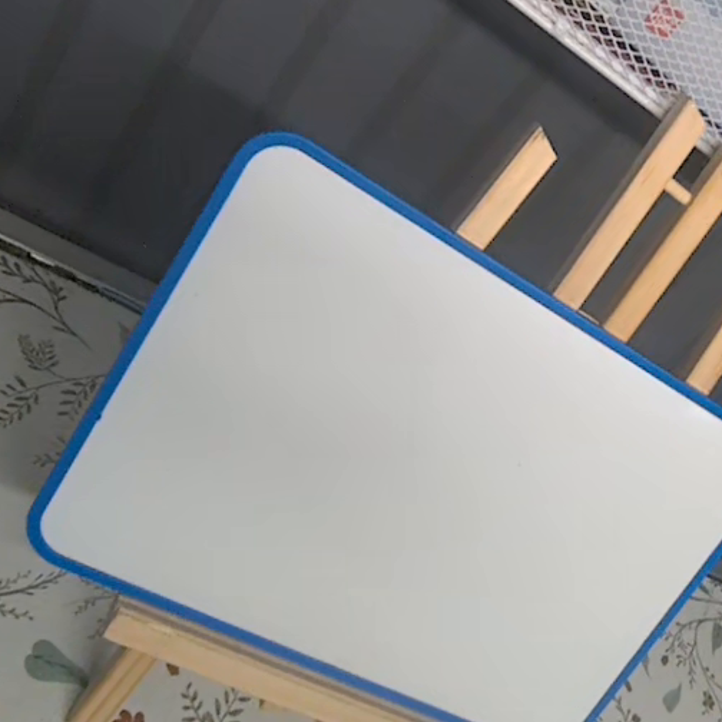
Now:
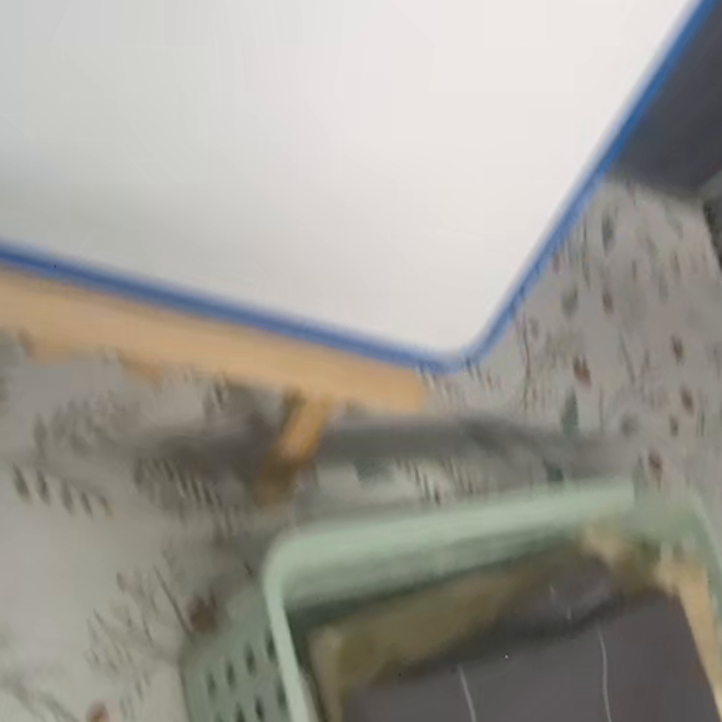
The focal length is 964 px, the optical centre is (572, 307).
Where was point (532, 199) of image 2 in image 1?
[614, 643]
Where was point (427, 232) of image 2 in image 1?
[535, 659]
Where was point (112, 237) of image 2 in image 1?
[328, 641]
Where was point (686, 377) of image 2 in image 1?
out of view
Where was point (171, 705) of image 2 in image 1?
out of view
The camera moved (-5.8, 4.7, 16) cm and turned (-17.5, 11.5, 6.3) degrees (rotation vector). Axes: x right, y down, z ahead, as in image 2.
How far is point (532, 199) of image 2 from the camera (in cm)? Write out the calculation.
Match in image 1: (614, 643)
Lens distortion: small, but non-square pixels can throw off triangulation
Depth by eye: about 37.4 cm
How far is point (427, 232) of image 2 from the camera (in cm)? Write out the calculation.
Match in image 1: (535, 659)
Lens distortion: small, but non-square pixels can throw off triangulation
Depth by eye: about 36.0 cm
